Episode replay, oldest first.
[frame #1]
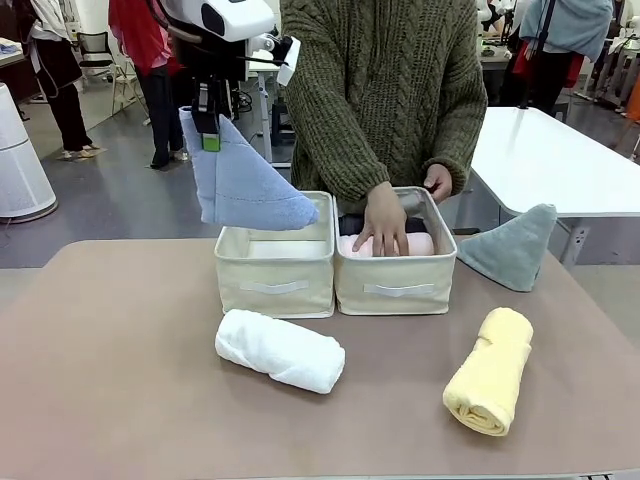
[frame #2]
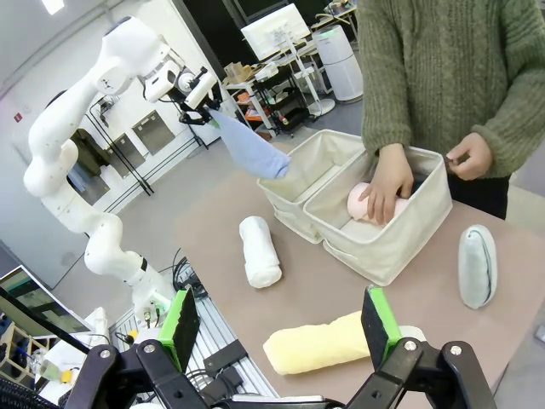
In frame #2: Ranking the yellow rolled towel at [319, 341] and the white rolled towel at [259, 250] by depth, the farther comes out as the white rolled towel.
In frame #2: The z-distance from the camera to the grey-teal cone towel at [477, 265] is forty centimetres.
